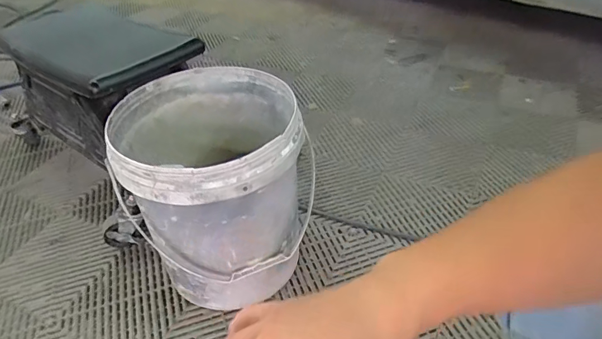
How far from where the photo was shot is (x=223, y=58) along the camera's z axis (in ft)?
5.296

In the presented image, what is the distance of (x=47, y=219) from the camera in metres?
0.929

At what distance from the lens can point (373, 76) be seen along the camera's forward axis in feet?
4.530

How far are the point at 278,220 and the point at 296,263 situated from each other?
0.188m

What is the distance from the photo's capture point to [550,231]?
0.897ft

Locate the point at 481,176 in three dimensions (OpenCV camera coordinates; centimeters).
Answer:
(40.1, 1.6, 95.7)

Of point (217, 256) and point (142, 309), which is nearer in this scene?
point (217, 256)

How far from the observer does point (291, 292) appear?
0.770 metres

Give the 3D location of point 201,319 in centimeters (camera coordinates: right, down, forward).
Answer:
(-16.8, 25.5, 73.0)

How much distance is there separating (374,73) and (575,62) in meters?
0.600

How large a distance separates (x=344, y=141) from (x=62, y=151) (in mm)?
731

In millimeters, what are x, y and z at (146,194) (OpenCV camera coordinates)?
(-198, 33, 551)

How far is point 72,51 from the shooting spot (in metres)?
0.933

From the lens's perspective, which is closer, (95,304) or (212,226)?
(212,226)

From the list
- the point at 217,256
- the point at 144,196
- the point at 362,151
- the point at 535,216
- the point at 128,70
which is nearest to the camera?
the point at 535,216

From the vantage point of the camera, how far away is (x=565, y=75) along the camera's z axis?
1260 millimetres

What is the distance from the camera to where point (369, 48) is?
5.041 feet

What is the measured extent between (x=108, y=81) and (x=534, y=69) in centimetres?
126.3

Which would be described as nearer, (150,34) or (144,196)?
(144,196)

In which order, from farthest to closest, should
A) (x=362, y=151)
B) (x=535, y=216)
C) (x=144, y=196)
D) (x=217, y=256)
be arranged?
(x=362, y=151), (x=217, y=256), (x=144, y=196), (x=535, y=216)

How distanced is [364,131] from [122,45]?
2.057 ft

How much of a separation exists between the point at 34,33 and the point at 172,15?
2.933 feet

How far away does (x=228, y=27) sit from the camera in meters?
1.640
